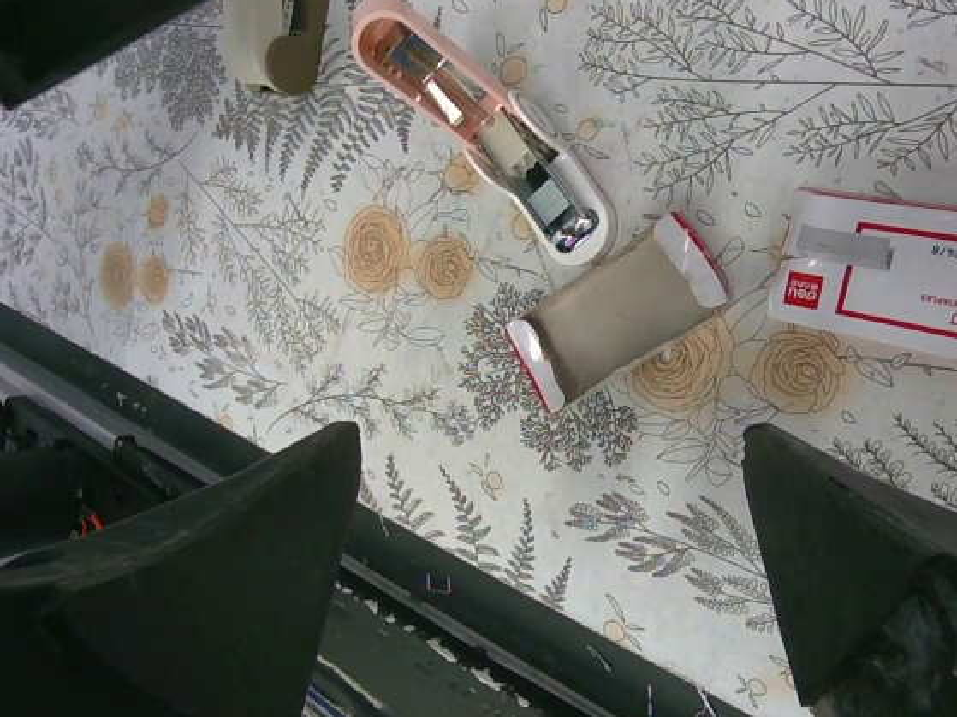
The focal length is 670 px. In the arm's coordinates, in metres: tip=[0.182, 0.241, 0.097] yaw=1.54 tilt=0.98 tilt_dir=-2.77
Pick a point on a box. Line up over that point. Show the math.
Box: pixel (916, 274)
Spot straight below the gripper: (691, 412)
Offset right in the image ≈ 0.069 m
Offset up in the image ≈ 0.041 m
Image right, in the arm's axes = (cos(yaw), sin(yaw)) = (cos(1.54), sin(1.54)) = (0.031, 1.000)
Image up, in the arm's axes = (-sin(yaw), cos(yaw)) = (-1.000, 0.031)
Move = offset right × image right + offset up × image up = 0.069 × (0.031, 1.000) + 0.041 × (-1.000, 0.031) = (-0.039, 0.070) m
New position = tip + move = (0.182, 0.241) + (-0.039, 0.070) = (0.143, 0.311) m
Length of the move = √((-0.039)² + 0.070²) = 0.080 m
Lined up before moving (within 0.02 m)? 0.080 ≥ 0.02, so no
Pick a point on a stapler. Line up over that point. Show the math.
Stapler: pixel (481, 120)
Spot straight below the gripper: (691, 412)
Offset right in the image ≈ -0.068 m
Offset up in the image ≈ 0.104 m
Image right, in the arm's axes = (cos(yaw), sin(yaw)) = (cos(1.54), sin(1.54)) = (0.031, 1.000)
Image up, in the arm's axes = (-sin(yaw), cos(yaw)) = (-1.000, 0.031)
Move = offset right × image right + offset up × image up = -0.068 × (0.031, 1.000) + 0.104 × (-1.000, 0.031) = (-0.106, -0.065) m
New position = tip + move = (0.182, 0.241) + (-0.106, -0.065) = (0.076, 0.176) m
Length of the move = √((-0.106)² + (-0.065)²) = 0.124 m
Lined up before moving (within 0.02 m)? 0.124 ≥ 0.02, so no
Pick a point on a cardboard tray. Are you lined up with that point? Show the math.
Cardboard tray: pixel (617, 307)
Spot straight below the gripper: (691, 412)
Offset right in the image ≈ -0.026 m
Offset up in the image ≈ 0.037 m
Image right, in the arm's axes = (cos(yaw), sin(yaw)) = (cos(1.54), sin(1.54)) = (0.031, 1.000)
Image up, in the arm's axes = (-sin(yaw), cos(yaw)) = (-1.000, 0.031)
Move = offset right × image right + offset up × image up = -0.026 × (0.031, 1.000) + 0.037 × (-1.000, 0.031) = (-0.038, -0.025) m
New position = tip + move = (0.182, 0.241) + (-0.038, -0.025) = (0.144, 0.216) m
Length of the move = √((-0.038)² + (-0.025)²) = 0.045 m
Lined up (within 0.02 m)? 0.045 ≥ 0.02, so no
